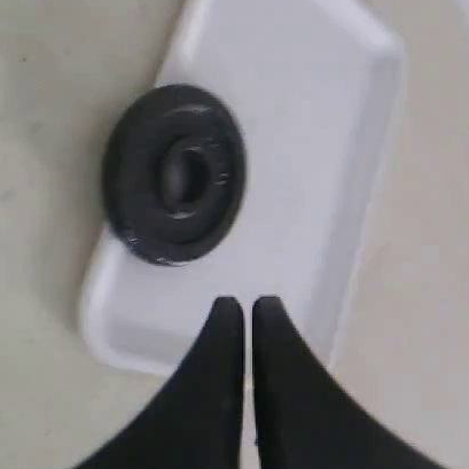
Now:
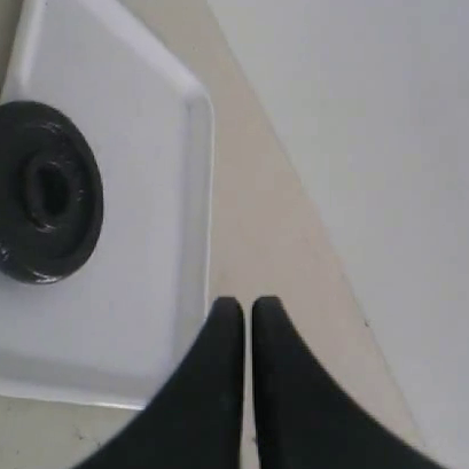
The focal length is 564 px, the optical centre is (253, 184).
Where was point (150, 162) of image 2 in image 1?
[318, 135]
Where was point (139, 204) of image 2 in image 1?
[297, 182]
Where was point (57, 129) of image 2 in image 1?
[207, 112]
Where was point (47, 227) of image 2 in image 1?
[180, 213]
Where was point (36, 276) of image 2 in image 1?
[160, 262]
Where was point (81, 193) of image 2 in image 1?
[225, 178]
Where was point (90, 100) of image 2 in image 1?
[257, 69]
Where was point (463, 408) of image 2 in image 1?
out of view
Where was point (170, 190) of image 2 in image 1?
[337, 167]
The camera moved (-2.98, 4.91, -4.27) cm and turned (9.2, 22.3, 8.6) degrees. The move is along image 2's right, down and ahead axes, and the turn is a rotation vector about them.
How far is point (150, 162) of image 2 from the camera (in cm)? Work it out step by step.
Match in image 1: (318, 135)
Lens distortion: small
With the camera's turn undone = (318, 135) rotated by (-9.2, -22.3, -8.6) degrees = (93, 234)
Disparity in y = 234 − 162 = 72 px
Pixels from centre = 234 − 184 = 50 px
Depth = (focal length × move down − pixels from centre × move ahead) / disparity = (564 × 4.91 − 50 × (-4.27)) / 72 = (2769.24 − (-213.5)) / 72 = 2982.74 / 72 = 41.4 cm
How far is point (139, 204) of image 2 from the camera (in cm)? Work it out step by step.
Match in image 1: (297, 182)
Lens distortion: small
With the camera's turn undone = (297, 182) rotated by (-9.2, -22.3, -8.6) degrees = (77, 287)
Disparity in y = 287 − 204 = 83 px
Pixels from centre = 287 − 184 = 103 px
Depth = (focal length × move down − pixels from centre × move ahead) / disparity = (564 × 4.91 − 103 × (-4.27)) / 83 = (2769.24 − (-439.81)) / 83 = 3209.05 / 83 = 38.7 cm
